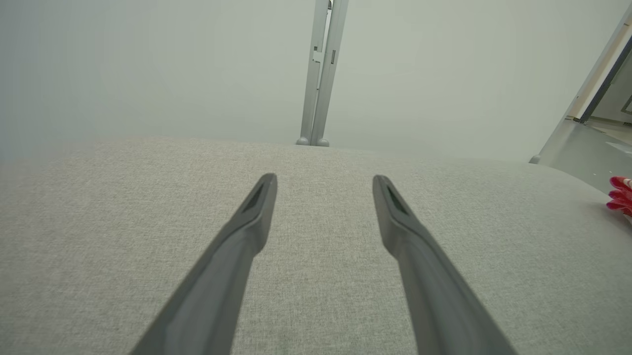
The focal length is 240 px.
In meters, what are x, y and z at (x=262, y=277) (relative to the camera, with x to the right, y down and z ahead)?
(-0.043, 0.087, 0.194)

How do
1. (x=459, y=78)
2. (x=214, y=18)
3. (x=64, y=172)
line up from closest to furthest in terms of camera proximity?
1. (x=64, y=172)
2. (x=214, y=18)
3. (x=459, y=78)

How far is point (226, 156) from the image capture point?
346mm

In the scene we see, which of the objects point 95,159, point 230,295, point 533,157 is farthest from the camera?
point 533,157

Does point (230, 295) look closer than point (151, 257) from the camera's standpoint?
Yes

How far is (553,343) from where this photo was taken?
179 mm

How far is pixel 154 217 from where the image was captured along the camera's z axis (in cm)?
22.9

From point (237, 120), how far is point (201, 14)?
26.1 cm

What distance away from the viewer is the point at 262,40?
1.940ft

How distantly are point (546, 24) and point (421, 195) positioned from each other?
0.836m

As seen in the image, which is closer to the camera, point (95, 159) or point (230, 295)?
point (230, 295)

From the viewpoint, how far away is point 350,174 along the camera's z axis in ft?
1.138

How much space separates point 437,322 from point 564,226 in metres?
0.411

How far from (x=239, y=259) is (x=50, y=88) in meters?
0.819

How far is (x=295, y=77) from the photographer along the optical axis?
651 millimetres

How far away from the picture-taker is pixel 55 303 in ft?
0.504

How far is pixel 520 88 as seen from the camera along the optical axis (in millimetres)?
798

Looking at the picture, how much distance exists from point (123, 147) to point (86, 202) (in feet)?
0.427

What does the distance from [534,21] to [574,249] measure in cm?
76.3

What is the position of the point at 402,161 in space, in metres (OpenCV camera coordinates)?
(0.148, -0.013, 0.413)

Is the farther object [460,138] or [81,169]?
[460,138]

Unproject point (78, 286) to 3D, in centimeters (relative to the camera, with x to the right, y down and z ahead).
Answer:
(-17.3, 8.6, 16.6)

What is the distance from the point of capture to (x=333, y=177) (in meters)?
0.332
